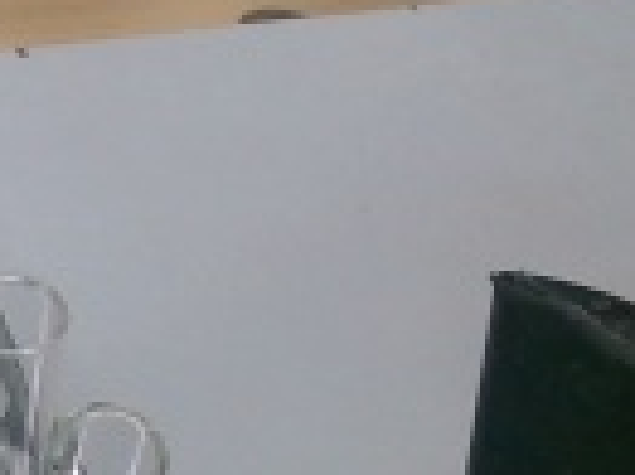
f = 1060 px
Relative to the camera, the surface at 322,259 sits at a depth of 14.2 inches.
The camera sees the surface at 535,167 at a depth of 17.5 inches.
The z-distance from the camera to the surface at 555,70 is 20.1 inches.
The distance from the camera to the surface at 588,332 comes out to 3.7 inches.
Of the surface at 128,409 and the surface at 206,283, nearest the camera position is the surface at 128,409.
